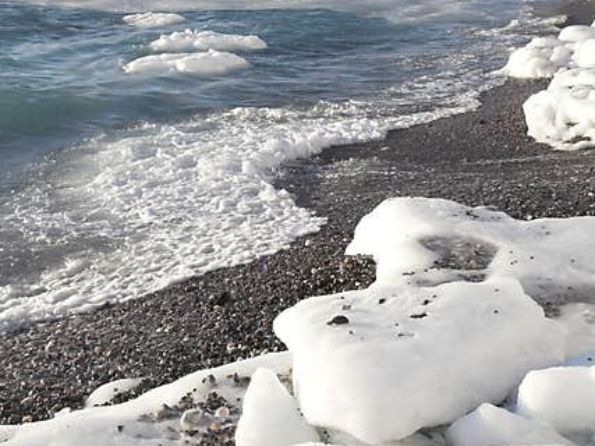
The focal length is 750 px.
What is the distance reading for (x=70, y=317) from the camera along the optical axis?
5723 millimetres

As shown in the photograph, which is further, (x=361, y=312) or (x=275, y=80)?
(x=275, y=80)

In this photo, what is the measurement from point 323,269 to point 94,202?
357 centimetres

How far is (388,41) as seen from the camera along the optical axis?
790 inches

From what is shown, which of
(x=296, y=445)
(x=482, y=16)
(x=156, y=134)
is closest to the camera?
(x=296, y=445)

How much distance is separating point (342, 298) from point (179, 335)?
1592mm

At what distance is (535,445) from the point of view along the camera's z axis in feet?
9.22

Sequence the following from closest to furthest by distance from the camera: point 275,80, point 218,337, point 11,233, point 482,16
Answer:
point 218,337 < point 11,233 < point 275,80 < point 482,16

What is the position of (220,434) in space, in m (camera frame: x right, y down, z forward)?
(-0.32, 0.90, 3.31)

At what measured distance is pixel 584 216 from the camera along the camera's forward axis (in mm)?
5738

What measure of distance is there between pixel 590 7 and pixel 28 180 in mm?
20697

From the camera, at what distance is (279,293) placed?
547cm

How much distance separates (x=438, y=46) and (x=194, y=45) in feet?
19.8

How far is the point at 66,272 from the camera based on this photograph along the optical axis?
659 cm

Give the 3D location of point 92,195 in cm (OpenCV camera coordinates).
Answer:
(-225, -31, 858)

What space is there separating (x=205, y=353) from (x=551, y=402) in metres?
2.36

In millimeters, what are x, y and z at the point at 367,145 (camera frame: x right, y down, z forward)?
(932, -1032, 9957)

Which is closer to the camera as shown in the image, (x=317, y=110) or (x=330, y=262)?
(x=330, y=262)

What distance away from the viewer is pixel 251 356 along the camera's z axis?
15.3 ft

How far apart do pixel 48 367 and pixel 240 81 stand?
35.6ft

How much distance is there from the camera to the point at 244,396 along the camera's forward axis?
11.7ft

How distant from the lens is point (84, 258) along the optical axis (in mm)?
6849

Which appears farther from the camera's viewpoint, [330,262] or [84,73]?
[84,73]
